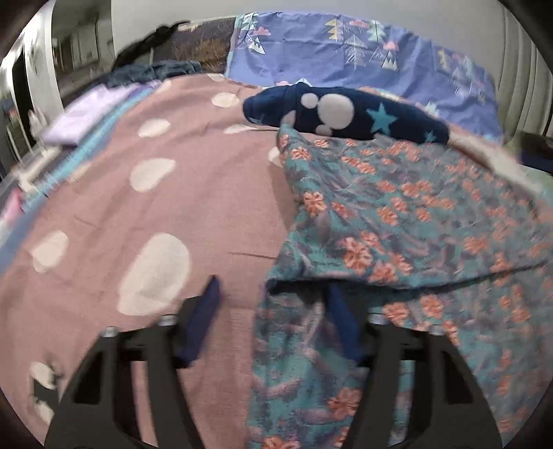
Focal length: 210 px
Question: Which is the far one, the surface at (132, 327) or the surface at (264, 227)?
(A) the surface at (264, 227) (B) the surface at (132, 327)
Answer: A

Question: Which is the far one, the surface at (403, 235) or the surface at (174, 319)?
(A) the surface at (174, 319) (B) the surface at (403, 235)
Answer: B

Question: Which is the far one, the surface at (137, 118) or the surface at (129, 345)?
(A) the surface at (137, 118) (B) the surface at (129, 345)
Answer: A

Question: Depth to the surface at (329, 218), please.
(A) 12.1cm (B) 7.1cm
Answer: A

Question: Estimate the true distance between the surface at (329, 218) and the surface at (174, 319).
(A) 17.4cm (B) 5.4cm (C) 9.7cm (D) 31.4cm
Answer: C

